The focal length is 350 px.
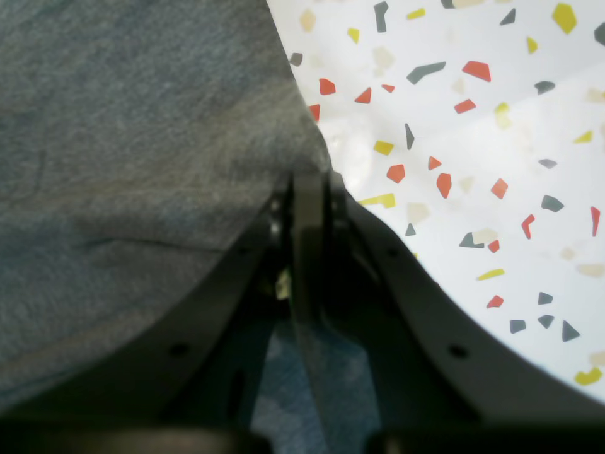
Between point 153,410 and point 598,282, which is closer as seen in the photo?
point 153,410

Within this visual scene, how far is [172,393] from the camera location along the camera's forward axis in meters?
0.050

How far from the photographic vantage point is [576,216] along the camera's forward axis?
164 millimetres

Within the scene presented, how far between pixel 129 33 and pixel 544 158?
0.203m

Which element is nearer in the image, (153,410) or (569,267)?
(153,410)

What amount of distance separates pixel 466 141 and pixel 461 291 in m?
0.075

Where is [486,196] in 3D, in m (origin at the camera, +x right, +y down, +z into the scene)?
(0.092, -0.015, 0.168)

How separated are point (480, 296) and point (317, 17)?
162mm

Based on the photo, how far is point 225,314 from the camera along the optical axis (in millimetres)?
66

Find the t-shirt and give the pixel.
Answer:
(102, 189)

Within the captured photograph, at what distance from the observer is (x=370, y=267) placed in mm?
81

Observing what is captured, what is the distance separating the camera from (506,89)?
6.52 inches

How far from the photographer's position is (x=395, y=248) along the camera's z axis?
8.4 cm

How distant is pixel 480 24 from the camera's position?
0.545 feet

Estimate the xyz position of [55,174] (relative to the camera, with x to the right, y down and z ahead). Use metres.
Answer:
(-0.110, -0.023, 0.158)

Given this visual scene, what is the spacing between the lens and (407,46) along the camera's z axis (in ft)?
0.556

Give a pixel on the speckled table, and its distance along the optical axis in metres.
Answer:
(512, 157), 0.166 metres

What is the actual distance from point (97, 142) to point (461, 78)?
0.572 feet
